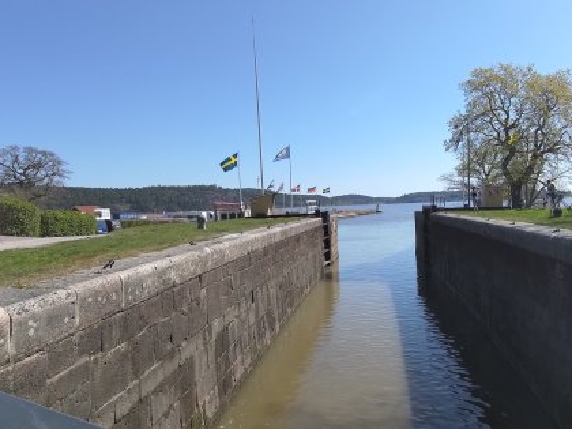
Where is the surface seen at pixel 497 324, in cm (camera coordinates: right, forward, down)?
(406, 1188, 212)

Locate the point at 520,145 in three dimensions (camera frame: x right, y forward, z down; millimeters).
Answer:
(15811, 41577, -4684)

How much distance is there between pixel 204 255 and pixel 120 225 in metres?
59.2

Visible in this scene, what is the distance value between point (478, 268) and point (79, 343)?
36.3 ft

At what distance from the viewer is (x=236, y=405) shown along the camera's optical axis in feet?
30.8

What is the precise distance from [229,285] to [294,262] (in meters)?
9.18

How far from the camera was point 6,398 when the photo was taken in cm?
186

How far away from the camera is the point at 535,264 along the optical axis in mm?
8981

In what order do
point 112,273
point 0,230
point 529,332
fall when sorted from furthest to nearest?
point 0,230 > point 529,332 > point 112,273

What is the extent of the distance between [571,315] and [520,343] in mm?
2831

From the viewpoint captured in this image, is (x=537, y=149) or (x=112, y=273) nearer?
(x=112, y=273)

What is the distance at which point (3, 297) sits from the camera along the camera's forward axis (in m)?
4.64

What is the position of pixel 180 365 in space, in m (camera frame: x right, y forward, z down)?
(-1.17, 7.27, 1.69)

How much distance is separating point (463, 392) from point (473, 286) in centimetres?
592

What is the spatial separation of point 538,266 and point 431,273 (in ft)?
55.1

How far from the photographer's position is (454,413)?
8663mm

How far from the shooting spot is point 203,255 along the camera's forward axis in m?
8.42

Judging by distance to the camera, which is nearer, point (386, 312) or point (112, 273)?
point (112, 273)

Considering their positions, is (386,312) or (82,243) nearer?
(82,243)

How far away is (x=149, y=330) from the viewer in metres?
6.43

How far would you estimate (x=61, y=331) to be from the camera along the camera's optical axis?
4.76m

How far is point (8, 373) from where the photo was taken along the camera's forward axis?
4.14m

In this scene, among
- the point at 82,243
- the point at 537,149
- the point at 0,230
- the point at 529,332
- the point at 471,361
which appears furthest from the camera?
the point at 537,149
